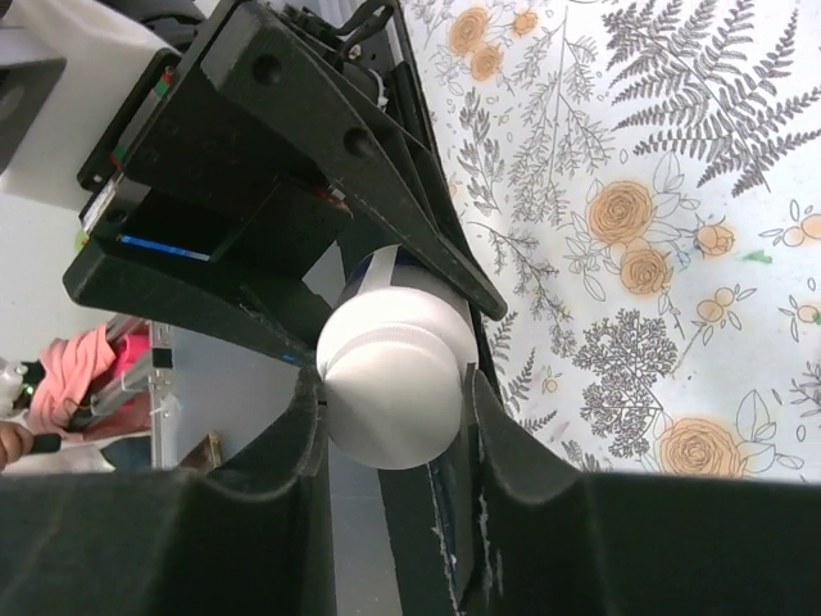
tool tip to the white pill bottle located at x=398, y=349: 0.023 meters
